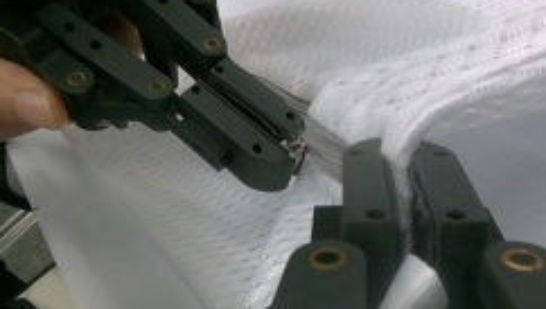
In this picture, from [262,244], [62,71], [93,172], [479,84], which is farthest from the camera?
[93,172]

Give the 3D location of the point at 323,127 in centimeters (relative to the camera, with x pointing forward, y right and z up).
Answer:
(15.4, 1.6, 0.9)

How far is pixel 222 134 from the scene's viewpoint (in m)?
0.16

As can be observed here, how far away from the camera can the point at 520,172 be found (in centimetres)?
16.3

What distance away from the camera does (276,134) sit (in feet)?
0.54

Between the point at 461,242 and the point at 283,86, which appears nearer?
the point at 461,242

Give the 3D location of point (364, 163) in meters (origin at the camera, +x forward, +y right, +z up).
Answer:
(0.095, 0.018, -0.002)

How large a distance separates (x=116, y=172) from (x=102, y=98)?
0.11 meters

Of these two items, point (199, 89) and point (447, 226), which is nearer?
point (447, 226)

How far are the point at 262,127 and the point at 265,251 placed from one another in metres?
0.05

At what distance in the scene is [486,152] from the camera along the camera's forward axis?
0.17 m

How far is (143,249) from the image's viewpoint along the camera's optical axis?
229mm

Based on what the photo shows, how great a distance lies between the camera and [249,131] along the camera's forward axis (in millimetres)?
159

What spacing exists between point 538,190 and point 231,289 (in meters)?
0.12

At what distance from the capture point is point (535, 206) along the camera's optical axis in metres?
0.15

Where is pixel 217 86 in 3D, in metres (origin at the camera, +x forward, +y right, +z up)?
(0.171, -0.018, 0.023)

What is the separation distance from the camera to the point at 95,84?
165mm

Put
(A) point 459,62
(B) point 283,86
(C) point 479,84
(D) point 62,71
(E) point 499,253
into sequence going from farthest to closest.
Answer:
(B) point 283,86 > (D) point 62,71 > (A) point 459,62 > (C) point 479,84 > (E) point 499,253

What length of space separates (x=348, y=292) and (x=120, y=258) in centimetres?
18.9

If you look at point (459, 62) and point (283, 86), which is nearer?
point (459, 62)

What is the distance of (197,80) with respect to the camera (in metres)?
0.18

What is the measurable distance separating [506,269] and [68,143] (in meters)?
0.29

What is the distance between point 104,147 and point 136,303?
10.4 centimetres
